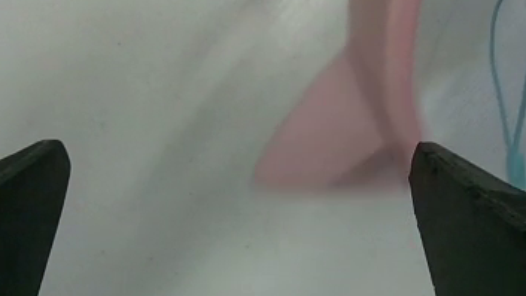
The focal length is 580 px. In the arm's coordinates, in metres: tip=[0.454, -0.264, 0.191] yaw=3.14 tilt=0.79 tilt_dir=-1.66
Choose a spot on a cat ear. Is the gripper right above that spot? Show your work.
Cat ear: pixel (327, 145)
Going straight down, the gripper lands at: (221, 86)
Offset right in the picture ~ 0.061 m
Offset up in the picture ~ -0.036 m
Picture right, in the arm's axes = (cos(yaw), sin(yaw)) = (cos(3.14), sin(3.14)) = (-1.000, 0.002)
Picture up, in the arm's axes = (-sin(yaw), cos(yaw)) = (-0.002, -1.000)
Move = offset right * picture right + offset up * picture up = 0.061 * (-1.000, 0.002) + (-0.036) * (-0.002, -1.000) = (-0.061, 0.036) m
Goal = tip + move = (0.454, -0.264) + (-0.061, 0.036) = (0.393, -0.228) m
Distance to move = sqrt((-0.061)**2 + 0.036**2) = 0.071 m
Lined up (within 0.02 m)? 0.071 >= 0.02, so no
